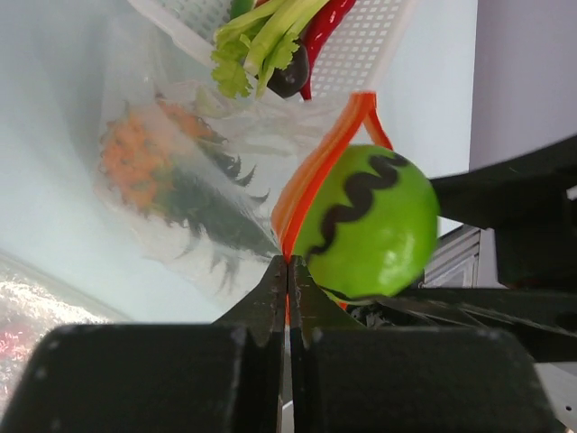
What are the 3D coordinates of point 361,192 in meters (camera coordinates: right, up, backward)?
(0.031, 0.009, -0.153)

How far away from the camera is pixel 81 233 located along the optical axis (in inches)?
13.64

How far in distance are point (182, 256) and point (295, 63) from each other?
0.25 m

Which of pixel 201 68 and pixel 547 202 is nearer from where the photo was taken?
pixel 547 202

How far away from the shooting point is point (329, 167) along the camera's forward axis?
0.481 feet

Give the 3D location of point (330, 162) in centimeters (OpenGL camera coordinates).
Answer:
(1.7, 2.1, -14.7)

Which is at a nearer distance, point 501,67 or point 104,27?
point 104,27

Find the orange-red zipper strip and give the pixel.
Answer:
(311, 172)

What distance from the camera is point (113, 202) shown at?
355 millimetres

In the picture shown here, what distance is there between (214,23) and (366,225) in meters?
0.32

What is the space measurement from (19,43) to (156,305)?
0.28 m

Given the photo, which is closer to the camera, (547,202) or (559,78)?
(547,202)

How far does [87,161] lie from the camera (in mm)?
335

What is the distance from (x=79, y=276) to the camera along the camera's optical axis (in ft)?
1.16

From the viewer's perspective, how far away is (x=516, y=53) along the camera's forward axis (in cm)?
62.7

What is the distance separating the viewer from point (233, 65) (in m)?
0.28

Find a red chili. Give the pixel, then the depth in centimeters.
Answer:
(329,27), 41.4 centimeters

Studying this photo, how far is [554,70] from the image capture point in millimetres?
590

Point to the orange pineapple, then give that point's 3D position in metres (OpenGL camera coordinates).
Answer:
(136,158), at (-0.156, 0.056, -0.353)

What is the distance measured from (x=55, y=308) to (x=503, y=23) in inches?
32.03
